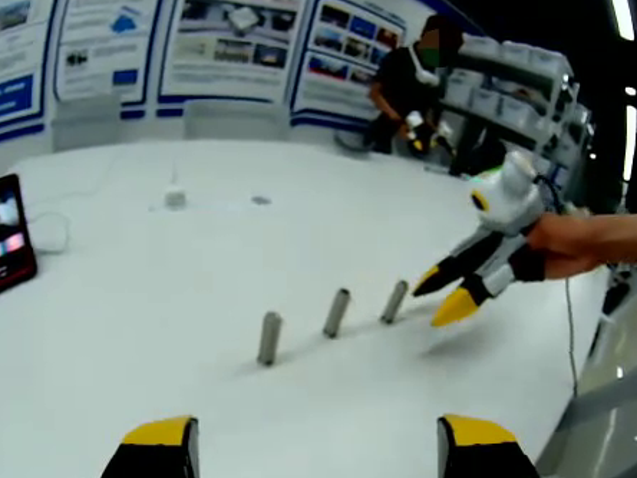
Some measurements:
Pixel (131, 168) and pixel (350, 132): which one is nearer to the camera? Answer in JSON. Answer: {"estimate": "pixel (131, 168)"}
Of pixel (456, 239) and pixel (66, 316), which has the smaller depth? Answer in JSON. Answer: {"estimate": "pixel (66, 316)"}
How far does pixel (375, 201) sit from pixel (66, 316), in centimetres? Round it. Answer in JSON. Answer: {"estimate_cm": 67}
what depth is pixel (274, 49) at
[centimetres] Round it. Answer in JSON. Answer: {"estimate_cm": 193}
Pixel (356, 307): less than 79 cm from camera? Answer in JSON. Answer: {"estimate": true}
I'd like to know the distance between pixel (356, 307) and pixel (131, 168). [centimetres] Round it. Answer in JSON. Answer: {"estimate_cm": 63}
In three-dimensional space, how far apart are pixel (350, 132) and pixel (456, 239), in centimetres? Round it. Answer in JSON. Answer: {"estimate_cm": 225}
